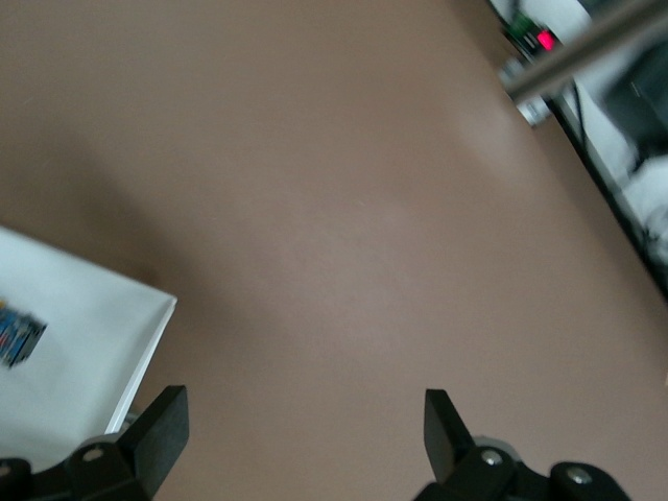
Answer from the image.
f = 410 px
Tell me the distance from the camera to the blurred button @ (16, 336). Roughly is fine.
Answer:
323 millimetres.
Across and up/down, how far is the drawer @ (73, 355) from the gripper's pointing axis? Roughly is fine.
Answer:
Left by 216 millimetres, down by 51 millimetres.
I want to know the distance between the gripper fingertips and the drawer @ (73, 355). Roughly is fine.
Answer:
286 millimetres.
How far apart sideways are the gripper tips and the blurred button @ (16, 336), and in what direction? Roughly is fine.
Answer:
Left by 246 millimetres.
